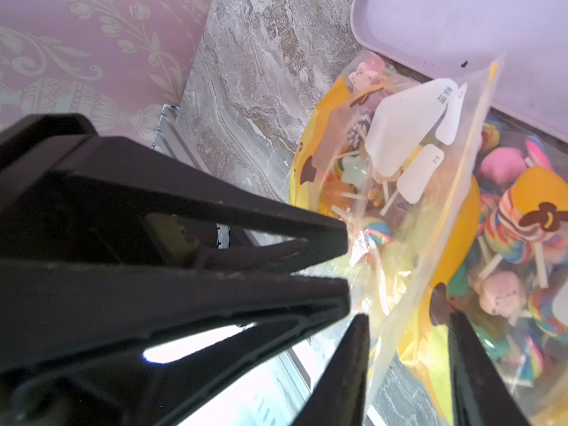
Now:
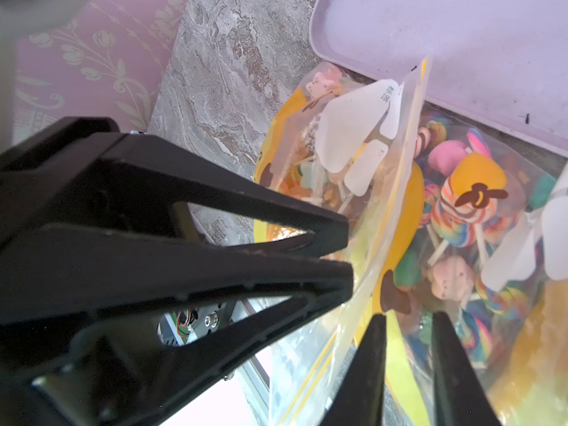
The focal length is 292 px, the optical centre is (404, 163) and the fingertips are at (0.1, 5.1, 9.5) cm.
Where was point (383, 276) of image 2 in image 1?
[433, 289]
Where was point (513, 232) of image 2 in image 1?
out of view
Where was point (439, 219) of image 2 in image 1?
[493, 232]
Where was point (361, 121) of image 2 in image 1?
[415, 122]
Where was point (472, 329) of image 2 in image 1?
[519, 346]
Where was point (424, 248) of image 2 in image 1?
[474, 260]
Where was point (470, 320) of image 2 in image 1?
[518, 337]
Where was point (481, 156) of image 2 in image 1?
[545, 170]
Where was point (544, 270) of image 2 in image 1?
out of view
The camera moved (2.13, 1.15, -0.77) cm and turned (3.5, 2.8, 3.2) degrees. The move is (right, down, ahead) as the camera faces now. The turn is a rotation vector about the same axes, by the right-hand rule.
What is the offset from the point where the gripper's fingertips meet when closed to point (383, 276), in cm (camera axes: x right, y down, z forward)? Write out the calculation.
In image 1: (433, 289)
Lens distortion: small
With the camera's turn undone = (433, 289) rotated by (-3.5, -2.8, -3.2) degrees = (427, 309)
Parallax in x = 427 − 383 = 44 px
Pixels from centre = 427 − 404 = 23 px
Depth = (focal length × move right − pixels from centre × move ahead) ÷ parallax = (292 × 2.13 − 23 × (-0.77)) ÷ 44 = (621.96 − (-17.71)) ÷ 44 = 639.67 ÷ 44 = 14.5 cm
Right of the camera ≈ -1.1 cm
Down from the camera ≈ 5.2 cm
From the fingertips = (right, down, depth) − fingertips = (-1.1, 5.2, 14.5) − (0.1, 5.1, 9.5) = (-1.2, 0.1, 5.0) cm
Is that point where the fingertips would close? no
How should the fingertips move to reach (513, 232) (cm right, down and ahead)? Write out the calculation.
In image 1: out of view, so can't triangulate
Depth by eye ≈ 12.1 cm
Right of the camera ≈ 4.5 cm
Down from the camera ≈ 2.7 cm
From the fingertips = (right, down, depth) − fingertips = (4.5, 2.7, 12.1) − (0.1, 5.1, 9.5) = (4.4, -2.4, 2.6) cm
Is that point where the fingertips would close? no
